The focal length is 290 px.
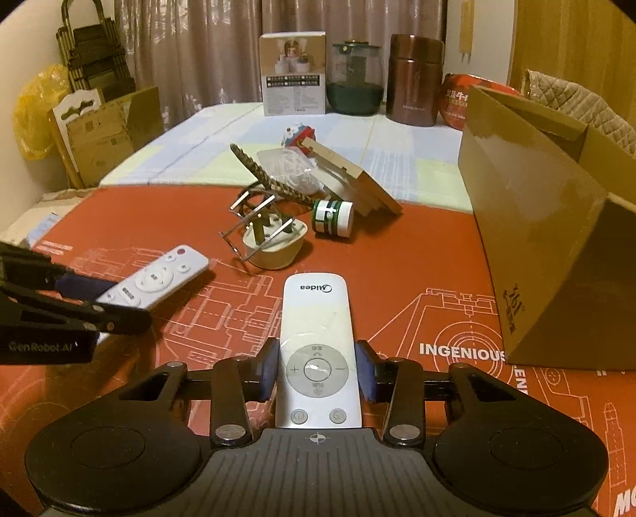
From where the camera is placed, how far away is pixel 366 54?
0.471 metres

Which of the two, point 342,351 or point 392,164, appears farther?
point 392,164

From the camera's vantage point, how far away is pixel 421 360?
17.5 centimetres

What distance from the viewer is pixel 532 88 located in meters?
0.438

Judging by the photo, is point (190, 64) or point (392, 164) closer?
point (392, 164)

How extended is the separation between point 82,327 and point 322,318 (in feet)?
0.394

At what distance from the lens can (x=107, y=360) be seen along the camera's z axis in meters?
0.171

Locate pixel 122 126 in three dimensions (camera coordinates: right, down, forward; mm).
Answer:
(-752, -579, 868)

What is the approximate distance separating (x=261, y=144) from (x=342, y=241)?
0.278m

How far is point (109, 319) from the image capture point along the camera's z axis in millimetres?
133

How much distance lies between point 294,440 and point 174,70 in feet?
6.302

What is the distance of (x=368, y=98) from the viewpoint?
0.538 meters

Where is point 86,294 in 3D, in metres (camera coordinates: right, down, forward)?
(-0.167, 0.014, 0.169)

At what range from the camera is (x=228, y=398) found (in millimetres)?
72

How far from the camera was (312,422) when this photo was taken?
0.113 metres

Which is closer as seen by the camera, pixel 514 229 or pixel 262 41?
pixel 514 229

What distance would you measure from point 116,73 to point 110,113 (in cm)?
88.1
